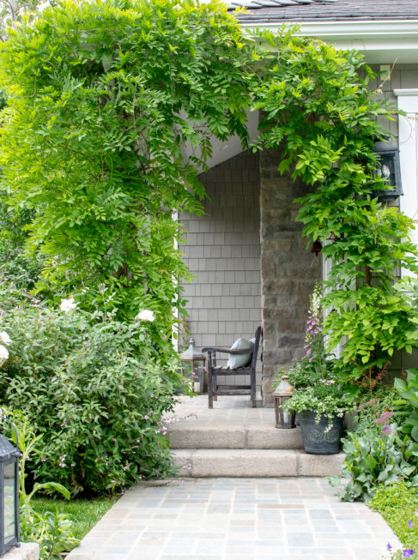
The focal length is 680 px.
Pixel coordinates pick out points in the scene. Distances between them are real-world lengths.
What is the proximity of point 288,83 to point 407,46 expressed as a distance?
103 centimetres

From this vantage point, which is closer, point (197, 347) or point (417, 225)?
point (417, 225)

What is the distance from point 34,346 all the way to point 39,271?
341 centimetres

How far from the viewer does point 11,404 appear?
4.14m

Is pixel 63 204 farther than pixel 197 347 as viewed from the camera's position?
No

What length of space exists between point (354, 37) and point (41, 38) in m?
2.26

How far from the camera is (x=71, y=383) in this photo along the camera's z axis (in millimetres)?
4102

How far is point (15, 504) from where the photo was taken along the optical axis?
2.96 meters

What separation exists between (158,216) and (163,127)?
27.2 inches

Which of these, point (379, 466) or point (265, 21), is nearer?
point (379, 466)

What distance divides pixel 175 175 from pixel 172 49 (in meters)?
0.89

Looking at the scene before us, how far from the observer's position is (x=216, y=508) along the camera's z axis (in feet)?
13.4

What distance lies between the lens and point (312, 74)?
4.80m

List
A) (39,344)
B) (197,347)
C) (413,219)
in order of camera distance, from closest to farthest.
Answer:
(39,344), (413,219), (197,347)

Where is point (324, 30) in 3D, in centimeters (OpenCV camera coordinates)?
(85, -184, 498)

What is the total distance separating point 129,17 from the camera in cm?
451

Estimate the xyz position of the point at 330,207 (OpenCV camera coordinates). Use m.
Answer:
(0.86, -0.51, 4.85)

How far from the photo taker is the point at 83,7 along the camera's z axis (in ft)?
15.0

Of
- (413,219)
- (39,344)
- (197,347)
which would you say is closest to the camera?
(39,344)

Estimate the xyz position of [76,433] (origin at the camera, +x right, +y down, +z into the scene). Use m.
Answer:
(-0.78, 0.91, 4.09)

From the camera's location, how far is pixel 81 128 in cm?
469

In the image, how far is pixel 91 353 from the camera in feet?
13.9

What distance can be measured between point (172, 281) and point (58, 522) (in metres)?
2.10
